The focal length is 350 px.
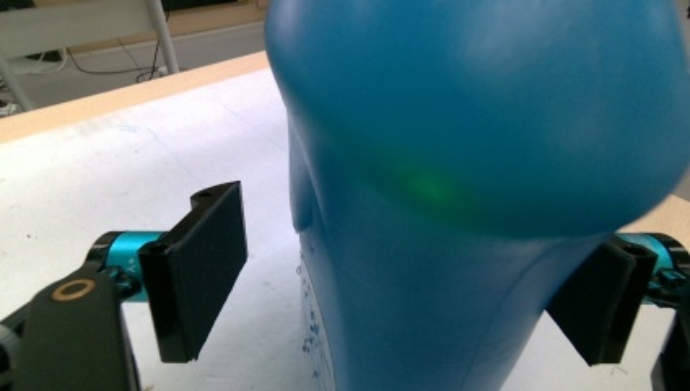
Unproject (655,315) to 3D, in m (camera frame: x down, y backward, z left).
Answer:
(0.067, -0.198, -0.175)

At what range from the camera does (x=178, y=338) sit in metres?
0.068

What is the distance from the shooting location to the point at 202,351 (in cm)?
17.0

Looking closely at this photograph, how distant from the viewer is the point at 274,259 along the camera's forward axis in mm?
213

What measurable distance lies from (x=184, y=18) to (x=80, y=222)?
2418 mm

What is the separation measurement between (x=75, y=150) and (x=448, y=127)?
324mm

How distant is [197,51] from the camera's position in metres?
2.086

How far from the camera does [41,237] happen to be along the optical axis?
0.215 m

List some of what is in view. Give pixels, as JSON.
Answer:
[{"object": "bottle", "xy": [456, 202]}]

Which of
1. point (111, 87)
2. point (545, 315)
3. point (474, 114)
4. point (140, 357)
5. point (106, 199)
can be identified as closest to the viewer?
point (474, 114)

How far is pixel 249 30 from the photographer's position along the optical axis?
7.895 ft

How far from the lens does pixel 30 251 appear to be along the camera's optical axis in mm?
207

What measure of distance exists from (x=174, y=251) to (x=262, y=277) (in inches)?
5.56

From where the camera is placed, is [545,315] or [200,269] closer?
[200,269]

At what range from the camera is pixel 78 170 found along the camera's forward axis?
0.263 meters

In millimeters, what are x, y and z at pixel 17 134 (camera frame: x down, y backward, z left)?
(-56, -322, 302)

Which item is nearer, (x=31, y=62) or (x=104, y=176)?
(x=104, y=176)

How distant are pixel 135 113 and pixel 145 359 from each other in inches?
9.59
